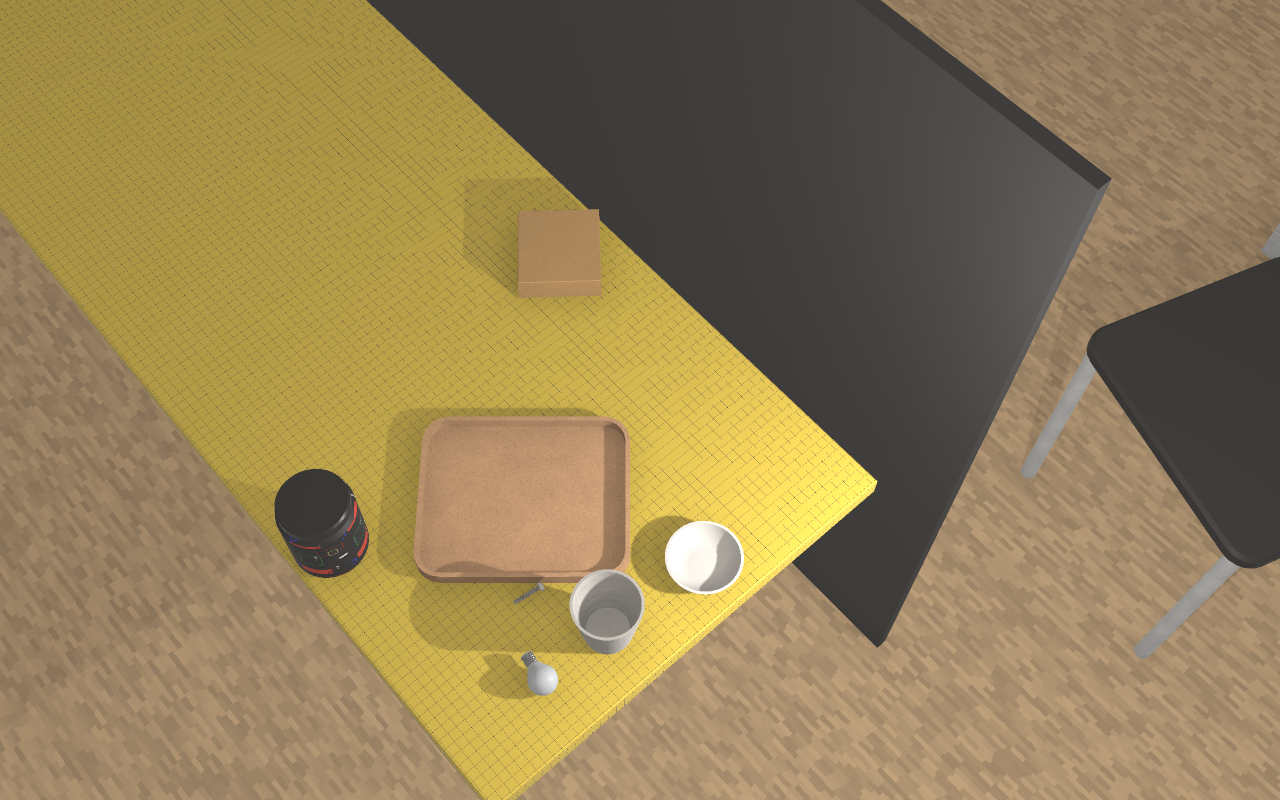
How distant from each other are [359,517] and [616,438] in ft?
0.996

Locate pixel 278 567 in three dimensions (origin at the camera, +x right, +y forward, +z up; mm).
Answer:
(-648, 2517, -300)

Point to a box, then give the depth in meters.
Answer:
(559, 253), 1.674 meters

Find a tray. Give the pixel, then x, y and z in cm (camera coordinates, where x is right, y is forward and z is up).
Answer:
[522,499], at (-13.0, 155.1, -11.0)

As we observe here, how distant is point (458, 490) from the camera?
155.6cm

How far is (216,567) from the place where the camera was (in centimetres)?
251.6

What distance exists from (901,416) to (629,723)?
819mm

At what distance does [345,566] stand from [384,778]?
0.968 metres

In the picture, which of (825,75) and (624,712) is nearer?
(825,75)

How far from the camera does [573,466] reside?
157.1 cm

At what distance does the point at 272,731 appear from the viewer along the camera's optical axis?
2.374 m

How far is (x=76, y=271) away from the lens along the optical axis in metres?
1.694

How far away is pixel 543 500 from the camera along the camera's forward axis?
1551 millimetres

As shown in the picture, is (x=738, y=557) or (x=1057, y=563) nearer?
(x=738, y=557)

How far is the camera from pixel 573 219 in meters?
1.698

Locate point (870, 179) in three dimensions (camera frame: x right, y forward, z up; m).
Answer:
(0.262, 1.599, 0.251)

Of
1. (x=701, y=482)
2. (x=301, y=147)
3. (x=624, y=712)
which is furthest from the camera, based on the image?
(x=624, y=712)

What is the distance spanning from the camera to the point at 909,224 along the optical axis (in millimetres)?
1592

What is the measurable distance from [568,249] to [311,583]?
49.2 cm
